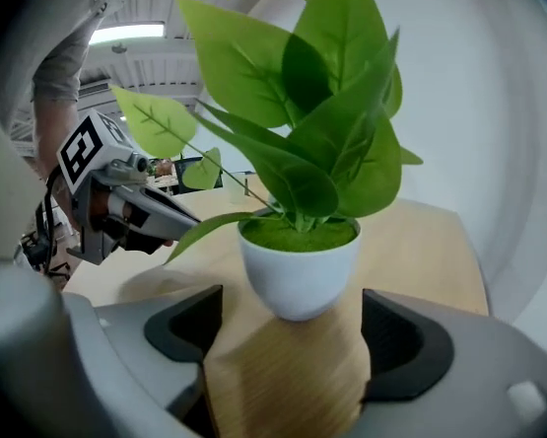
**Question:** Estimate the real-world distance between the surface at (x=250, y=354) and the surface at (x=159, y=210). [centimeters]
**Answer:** Approximately 15.5 centimeters.

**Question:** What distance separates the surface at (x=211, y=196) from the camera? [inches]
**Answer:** Approximately 24.5 inches.

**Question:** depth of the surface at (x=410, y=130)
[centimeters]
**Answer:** Approximately 40.0 centimeters.

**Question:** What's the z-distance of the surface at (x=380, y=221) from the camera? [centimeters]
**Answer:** Approximately 29.3 centimeters.

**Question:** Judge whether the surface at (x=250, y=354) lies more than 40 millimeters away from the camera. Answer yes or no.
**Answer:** Yes.

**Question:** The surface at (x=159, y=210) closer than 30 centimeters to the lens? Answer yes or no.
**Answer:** Yes.

